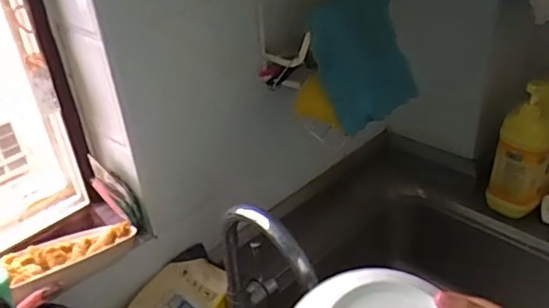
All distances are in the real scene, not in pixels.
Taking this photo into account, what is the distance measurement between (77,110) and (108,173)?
0.096 meters

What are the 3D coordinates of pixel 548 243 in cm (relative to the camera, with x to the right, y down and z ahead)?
(48.4, 15.9, 98.1)

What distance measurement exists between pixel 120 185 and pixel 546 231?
0.732 m

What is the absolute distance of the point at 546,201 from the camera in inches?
39.22

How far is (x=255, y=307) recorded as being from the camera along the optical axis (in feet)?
2.912

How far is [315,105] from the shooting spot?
0.802m

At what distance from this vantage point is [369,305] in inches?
18.97

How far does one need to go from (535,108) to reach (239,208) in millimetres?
526

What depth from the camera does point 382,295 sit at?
484 millimetres

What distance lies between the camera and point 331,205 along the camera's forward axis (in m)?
1.116

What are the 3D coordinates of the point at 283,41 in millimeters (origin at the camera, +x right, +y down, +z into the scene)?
(13, -166, 852)

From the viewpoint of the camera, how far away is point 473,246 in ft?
3.410

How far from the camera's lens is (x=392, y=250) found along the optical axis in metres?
1.078

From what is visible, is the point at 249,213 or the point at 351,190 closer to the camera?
the point at 249,213

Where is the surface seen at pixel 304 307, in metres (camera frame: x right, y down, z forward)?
(0.029, 0.148, 0.533)

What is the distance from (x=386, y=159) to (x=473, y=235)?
0.784 ft

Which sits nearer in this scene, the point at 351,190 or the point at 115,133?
the point at 115,133

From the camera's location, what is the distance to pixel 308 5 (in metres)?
0.821

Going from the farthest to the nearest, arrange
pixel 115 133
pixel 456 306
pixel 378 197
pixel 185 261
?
pixel 378 197
pixel 185 261
pixel 115 133
pixel 456 306

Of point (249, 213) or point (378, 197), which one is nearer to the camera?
point (249, 213)

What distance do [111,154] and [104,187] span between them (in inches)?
1.85

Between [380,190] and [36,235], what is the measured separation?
647 millimetres

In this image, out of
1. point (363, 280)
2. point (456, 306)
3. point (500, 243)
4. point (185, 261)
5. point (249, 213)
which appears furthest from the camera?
point (500, 243)
